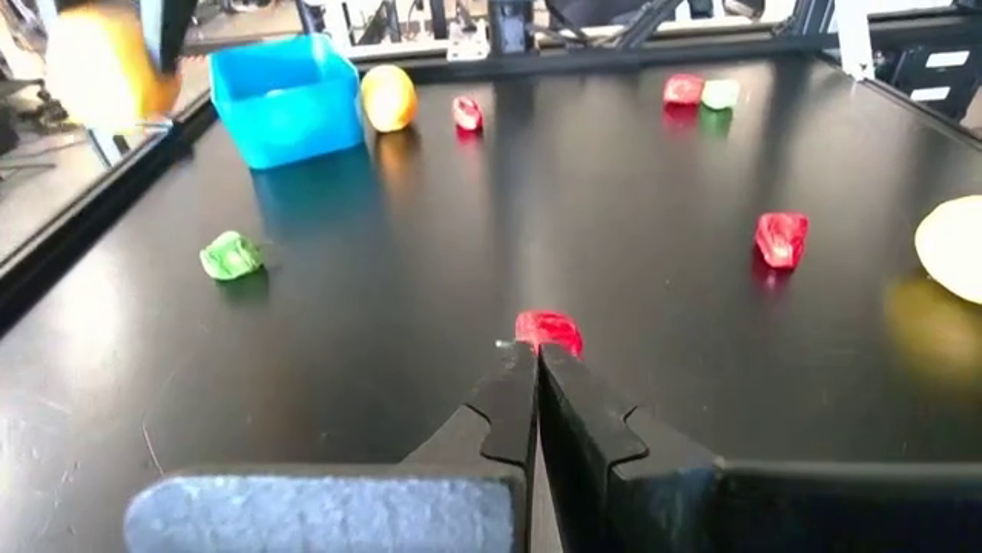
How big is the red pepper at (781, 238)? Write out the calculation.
Actual span ≈ 3.3 cm
Opposite edges: (781, 212), (781, 268)
Span in pixels = 268 - 212 = 56 px
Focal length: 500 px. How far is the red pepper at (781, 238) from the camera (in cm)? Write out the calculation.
Depth = focal length · actual span / span in pixels = 500 · 3.3 / 56 = 29.5 cm
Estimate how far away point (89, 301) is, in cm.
31.0
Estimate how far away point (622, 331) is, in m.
0.26
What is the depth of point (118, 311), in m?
0.30
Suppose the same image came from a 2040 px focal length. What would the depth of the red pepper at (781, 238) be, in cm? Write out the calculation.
Depth = focal length · actual span / span in pixels = 2040 · 3.3 / 56 = 120.2 cm
